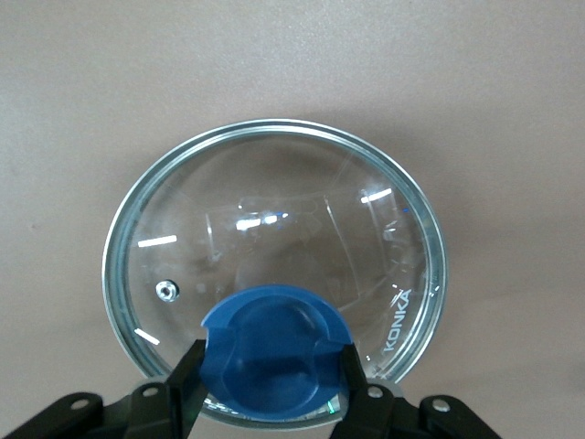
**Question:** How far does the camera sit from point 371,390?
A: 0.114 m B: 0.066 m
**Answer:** A

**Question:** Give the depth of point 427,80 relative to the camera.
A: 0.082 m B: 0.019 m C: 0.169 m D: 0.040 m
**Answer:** C

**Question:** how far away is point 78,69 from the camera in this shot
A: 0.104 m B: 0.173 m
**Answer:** B

